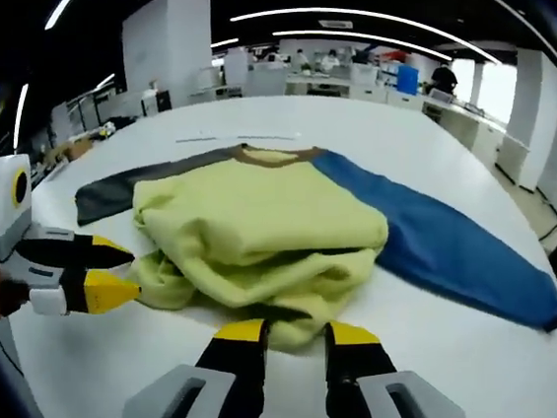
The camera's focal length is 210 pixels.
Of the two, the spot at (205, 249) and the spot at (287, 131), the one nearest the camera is the spot at (205, 249).
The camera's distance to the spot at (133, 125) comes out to 924 millimeters.
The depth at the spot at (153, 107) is 966 millimeters.
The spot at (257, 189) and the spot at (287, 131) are 229 millimeters apart.
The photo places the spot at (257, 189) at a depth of 229 millimeters.
